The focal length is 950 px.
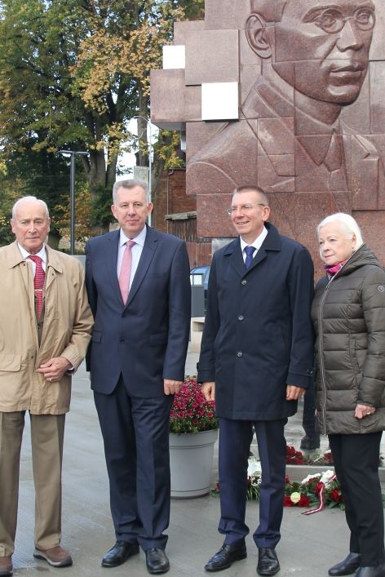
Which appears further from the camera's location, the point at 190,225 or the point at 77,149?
the point at 77,149

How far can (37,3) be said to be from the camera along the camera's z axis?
3362cm

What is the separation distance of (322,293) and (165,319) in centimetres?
87

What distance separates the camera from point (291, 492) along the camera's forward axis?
615cm

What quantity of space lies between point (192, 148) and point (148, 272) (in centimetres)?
445

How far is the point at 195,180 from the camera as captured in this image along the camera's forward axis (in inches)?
363

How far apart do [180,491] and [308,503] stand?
2.77ft

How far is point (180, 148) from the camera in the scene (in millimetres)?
9621

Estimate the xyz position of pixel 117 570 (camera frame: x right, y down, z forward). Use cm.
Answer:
(-38, 143, 497)

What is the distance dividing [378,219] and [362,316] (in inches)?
189

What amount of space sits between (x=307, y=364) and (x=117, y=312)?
1.04 metres

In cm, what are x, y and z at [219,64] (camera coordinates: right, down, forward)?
(26, -218, 911)

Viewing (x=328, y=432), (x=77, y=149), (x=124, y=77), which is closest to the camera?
(x=328, y=432)

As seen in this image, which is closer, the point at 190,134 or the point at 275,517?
the point at 275,517

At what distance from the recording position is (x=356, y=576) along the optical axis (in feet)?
15.1

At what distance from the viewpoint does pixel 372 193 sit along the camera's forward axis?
9.09 m

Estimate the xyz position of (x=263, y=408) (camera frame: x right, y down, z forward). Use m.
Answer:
(0.36, 0.60, 4.82)

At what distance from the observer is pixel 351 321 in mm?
4599

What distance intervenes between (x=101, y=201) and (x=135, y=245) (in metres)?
30.8

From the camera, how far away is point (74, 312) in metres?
5.07

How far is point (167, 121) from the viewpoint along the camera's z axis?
920 cm

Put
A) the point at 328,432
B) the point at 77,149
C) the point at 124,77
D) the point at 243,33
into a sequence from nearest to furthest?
the point at 328,432, the point at 243,33, the point at 124,77, the point at 77,149

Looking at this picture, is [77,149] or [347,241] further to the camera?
[77,149]
